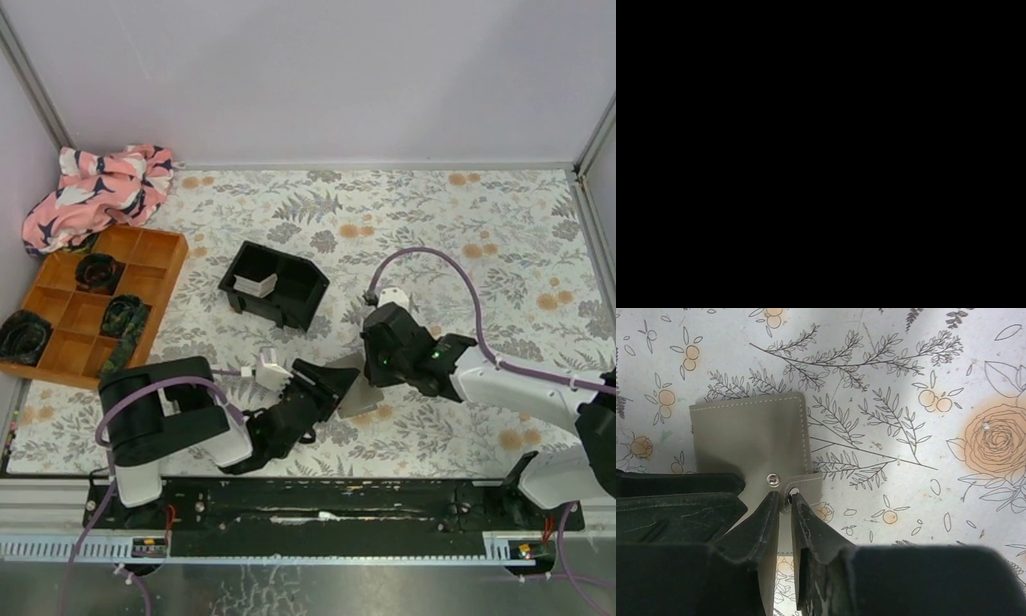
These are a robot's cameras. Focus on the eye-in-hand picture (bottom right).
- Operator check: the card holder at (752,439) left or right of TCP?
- Should be left.
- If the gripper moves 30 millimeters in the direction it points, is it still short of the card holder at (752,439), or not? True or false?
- true
